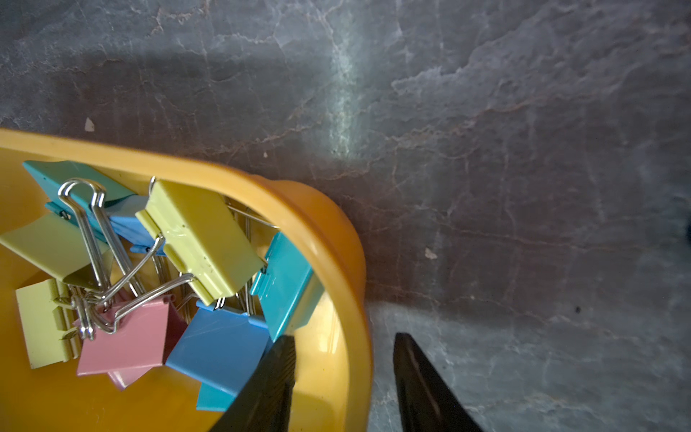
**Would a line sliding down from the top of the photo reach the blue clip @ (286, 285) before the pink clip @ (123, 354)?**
yes

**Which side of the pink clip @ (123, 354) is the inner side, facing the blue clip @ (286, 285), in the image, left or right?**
right

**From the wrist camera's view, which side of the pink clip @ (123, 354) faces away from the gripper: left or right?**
left

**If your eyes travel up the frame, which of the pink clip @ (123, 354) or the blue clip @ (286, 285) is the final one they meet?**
the blue clip

